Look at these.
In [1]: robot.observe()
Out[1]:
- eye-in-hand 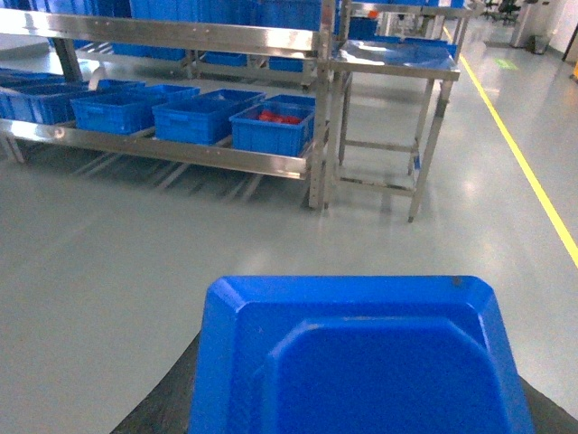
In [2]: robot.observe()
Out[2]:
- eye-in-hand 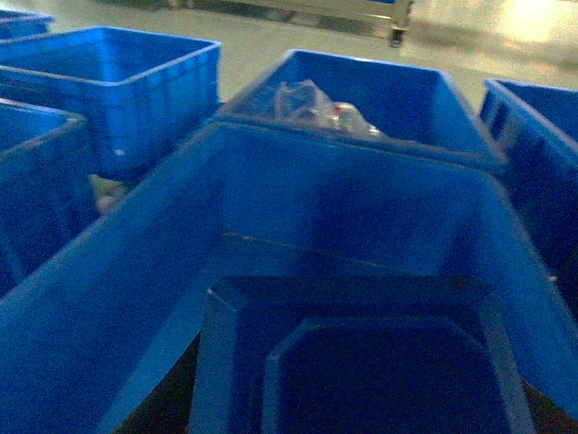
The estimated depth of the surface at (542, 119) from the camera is 1.7 feet.
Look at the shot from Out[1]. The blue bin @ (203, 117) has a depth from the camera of 5.9 feet.
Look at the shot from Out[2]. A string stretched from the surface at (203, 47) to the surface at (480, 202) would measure 2.3 feet.
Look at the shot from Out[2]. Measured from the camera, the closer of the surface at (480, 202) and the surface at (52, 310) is the surface at (52, 310).
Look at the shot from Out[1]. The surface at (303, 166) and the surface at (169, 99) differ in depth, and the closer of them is the surface at (303, 166).
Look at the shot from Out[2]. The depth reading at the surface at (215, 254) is 1.5 feet.
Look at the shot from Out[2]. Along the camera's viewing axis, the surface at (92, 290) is 0.8 feet out.
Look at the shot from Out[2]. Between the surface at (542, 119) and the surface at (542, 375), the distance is 1.5 feet.
